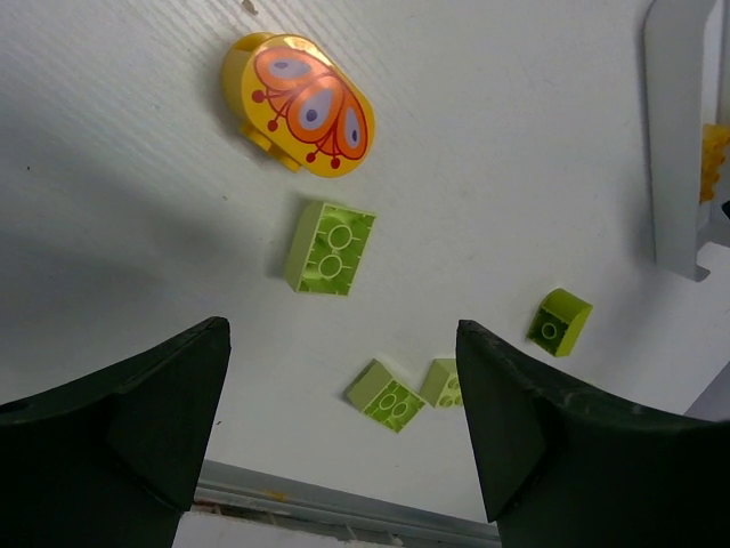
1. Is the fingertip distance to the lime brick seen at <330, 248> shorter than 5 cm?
no
